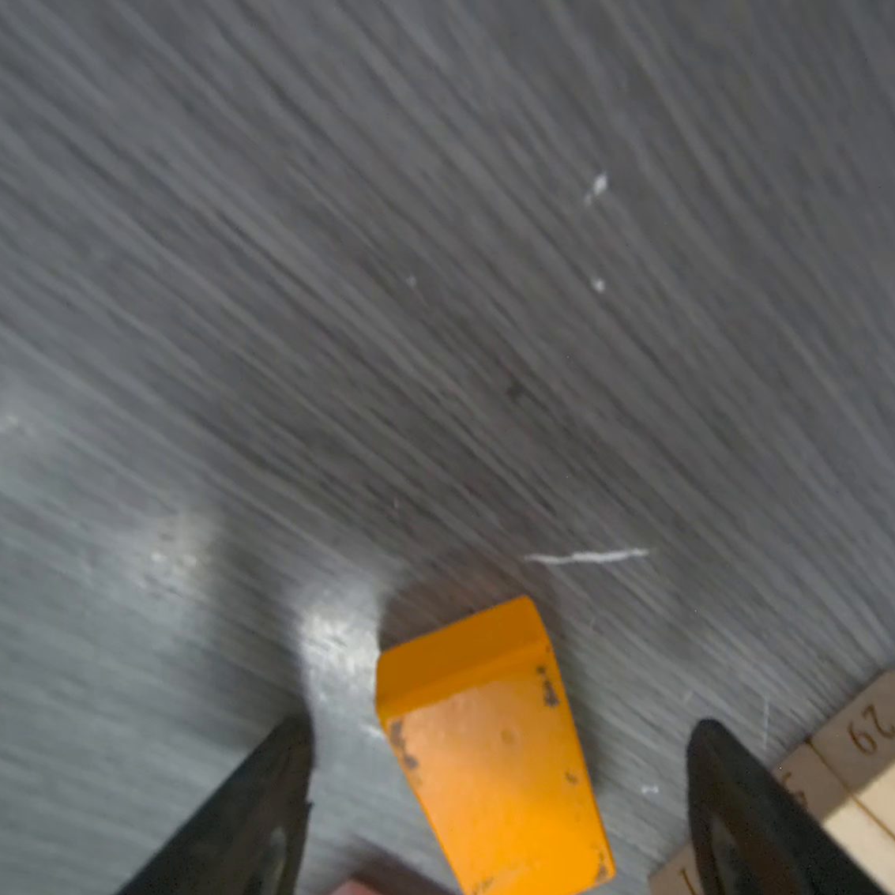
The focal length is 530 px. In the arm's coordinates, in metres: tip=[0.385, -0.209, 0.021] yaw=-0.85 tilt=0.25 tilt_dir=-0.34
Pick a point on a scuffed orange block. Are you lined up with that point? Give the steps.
Scuffed orange block: at (495, 787)
Where the gripper would land: (486, 758)
Gap right in the picture ≈ 0.000 m
Gap up in the picture ≈ 0.000 m
Picture right, in the arm's axes = (cos(yaw), sin(yaw)) = (cos(-0.85), sin(-0.85)) = (0.660, -0.751)
Picture up, in the arm's axes = (-sin(yaw), cos(yaw)) = (0.751, 0.660)
Move = gap right × picture right + gap up × picture up = 0.000 × (0.660, -0.751) + 0.000 × (0.751, 0.660) = (0.000, 0.000) m
New position = tip + move = (0.385, -0.209) + (0.000, 0.000) = (0.385, -0.209) m
Length of the move = √(0.000² + 0.000²) = 0.000 m
Lined up (within 0.02 m)? 0.000 < 0.02, so yes
